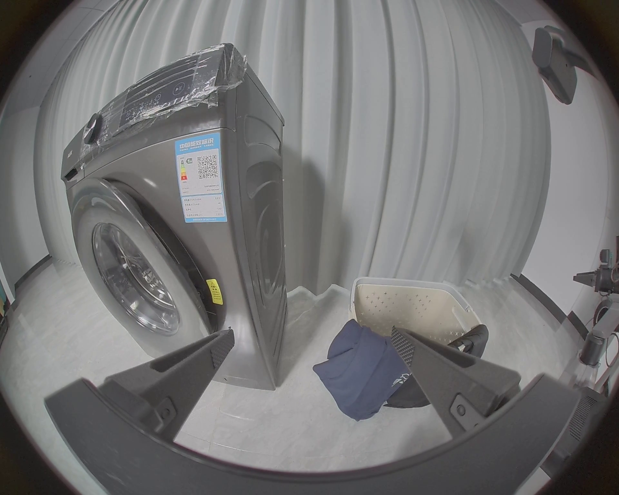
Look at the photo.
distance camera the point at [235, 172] The camera is separated from the point at [235, 172] by 8 inches.
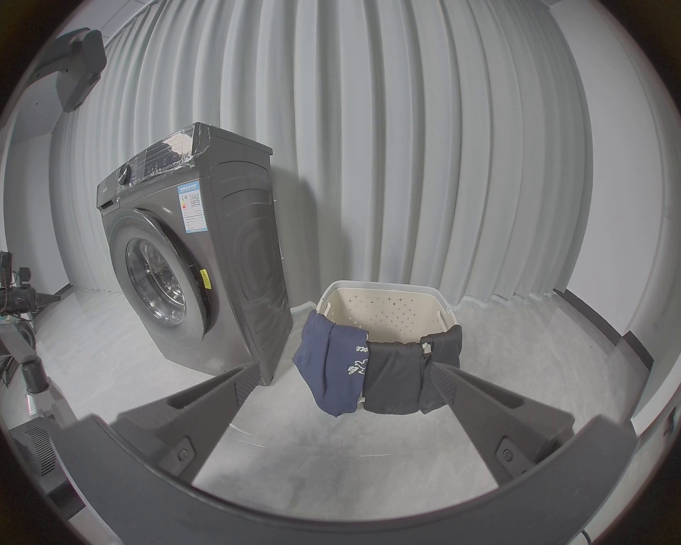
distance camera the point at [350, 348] The camera is separated from the point at [350, 348] by 16 inches.
